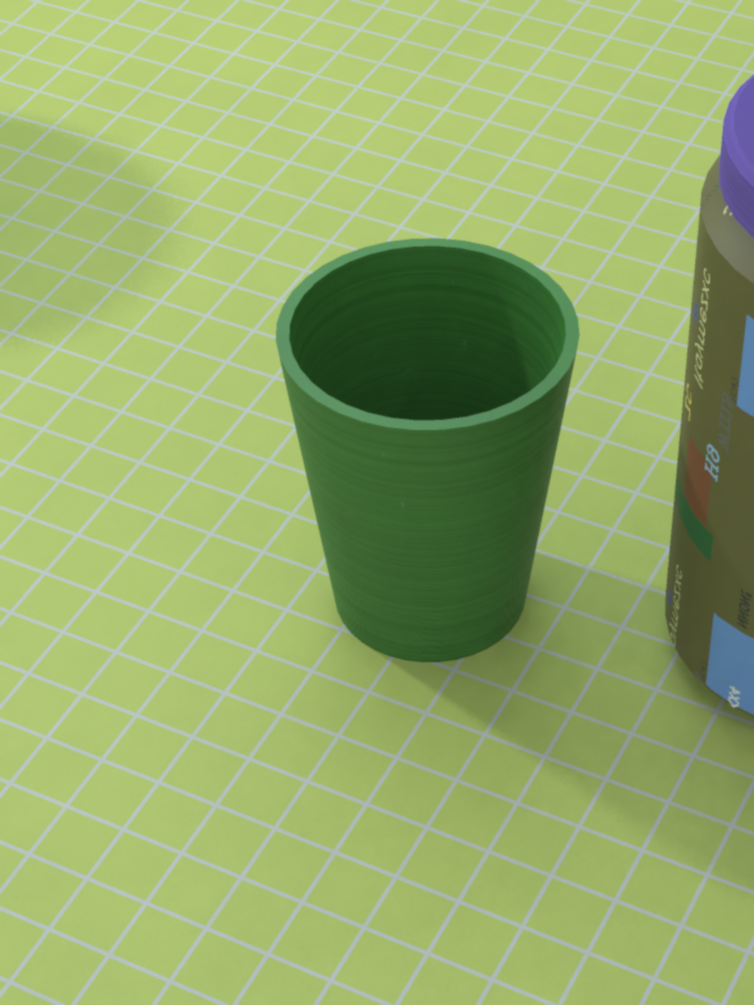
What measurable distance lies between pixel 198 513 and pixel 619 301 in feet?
0.463

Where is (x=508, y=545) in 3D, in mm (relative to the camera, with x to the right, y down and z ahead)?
(30, 10, 526)

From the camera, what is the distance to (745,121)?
45.8 centimetres

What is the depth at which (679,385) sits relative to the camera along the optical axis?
0.622 m

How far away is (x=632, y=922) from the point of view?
49.4 centimetres

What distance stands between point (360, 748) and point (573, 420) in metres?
0.126

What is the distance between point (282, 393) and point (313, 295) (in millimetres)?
101

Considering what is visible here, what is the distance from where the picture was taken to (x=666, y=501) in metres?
0.589

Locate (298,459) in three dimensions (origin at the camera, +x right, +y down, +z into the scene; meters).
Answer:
(-0.020, -0.011, 0.604)

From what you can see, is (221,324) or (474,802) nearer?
(474,802)

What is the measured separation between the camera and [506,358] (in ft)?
1.778

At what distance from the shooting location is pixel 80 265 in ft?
2.188

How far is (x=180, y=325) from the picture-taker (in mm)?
646

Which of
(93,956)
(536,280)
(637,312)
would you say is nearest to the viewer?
(93,956)

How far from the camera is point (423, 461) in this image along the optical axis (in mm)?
494

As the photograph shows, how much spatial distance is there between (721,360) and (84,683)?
0.571 feet

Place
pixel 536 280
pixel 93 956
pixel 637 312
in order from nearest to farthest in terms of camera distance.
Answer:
pixel 93 956 < pixel 536 280 < pixel 637 312

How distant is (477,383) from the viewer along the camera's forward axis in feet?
1.809

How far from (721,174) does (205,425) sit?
19.5 centimetres

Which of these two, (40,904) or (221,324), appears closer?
(40,904)

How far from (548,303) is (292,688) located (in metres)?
0.109

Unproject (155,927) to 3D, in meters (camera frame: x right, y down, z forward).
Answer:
(-0.048, 0.091, 0.496)

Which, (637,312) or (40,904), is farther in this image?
(637,312)
